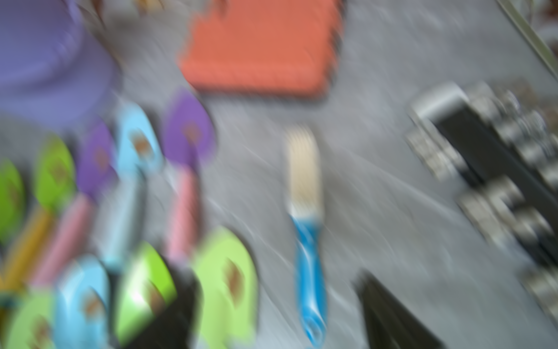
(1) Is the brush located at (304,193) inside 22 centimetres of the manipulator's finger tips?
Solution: Yes.
